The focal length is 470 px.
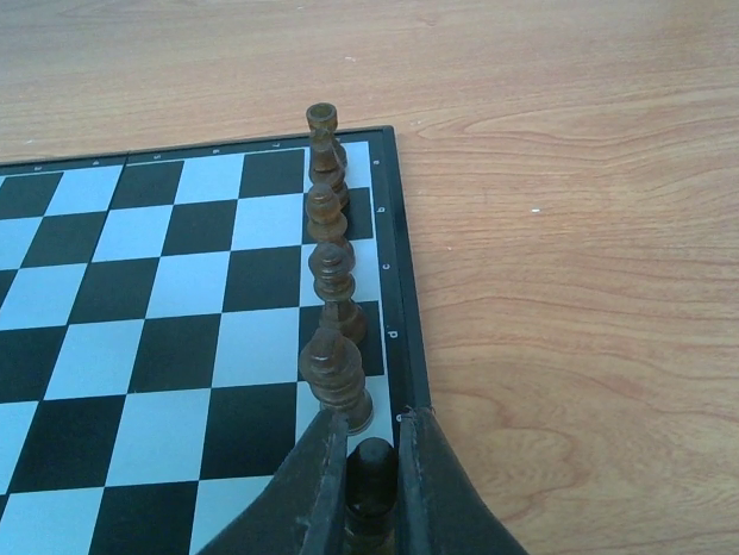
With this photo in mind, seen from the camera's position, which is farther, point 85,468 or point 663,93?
point 663,93

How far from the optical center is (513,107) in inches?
10.75

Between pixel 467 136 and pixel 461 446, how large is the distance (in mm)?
170

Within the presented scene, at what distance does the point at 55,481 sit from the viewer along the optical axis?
154 millimetres

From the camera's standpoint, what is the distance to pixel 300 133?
24.7 centimetres

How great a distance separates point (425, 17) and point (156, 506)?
34.0cm

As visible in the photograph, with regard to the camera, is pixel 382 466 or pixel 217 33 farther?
pixel 217 33

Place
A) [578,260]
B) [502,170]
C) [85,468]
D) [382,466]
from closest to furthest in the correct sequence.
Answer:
[382,466] < [85,468] < [578,260] < [502,170]

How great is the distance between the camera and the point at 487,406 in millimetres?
176

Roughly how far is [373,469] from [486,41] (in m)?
0.311

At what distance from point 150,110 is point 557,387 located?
0.285 meters

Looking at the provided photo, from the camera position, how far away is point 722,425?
0.545 ft

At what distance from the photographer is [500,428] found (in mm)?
172

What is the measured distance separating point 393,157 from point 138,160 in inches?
5.30

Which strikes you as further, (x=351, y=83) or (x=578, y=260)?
(x=351, y=83)

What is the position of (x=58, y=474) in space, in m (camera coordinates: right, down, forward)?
(-0.104, 0.066, 0.156)

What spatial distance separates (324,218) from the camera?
168mm

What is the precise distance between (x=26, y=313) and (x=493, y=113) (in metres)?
0.255

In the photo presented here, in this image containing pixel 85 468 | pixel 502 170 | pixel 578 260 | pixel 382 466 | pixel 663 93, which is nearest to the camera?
pixel 382 466

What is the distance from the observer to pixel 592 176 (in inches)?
9.37

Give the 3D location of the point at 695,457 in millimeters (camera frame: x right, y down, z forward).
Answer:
(114, 63, 161)

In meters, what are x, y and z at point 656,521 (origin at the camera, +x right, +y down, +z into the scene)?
(0.094, 0.080, 0.151)

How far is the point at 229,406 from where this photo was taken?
0.165 m
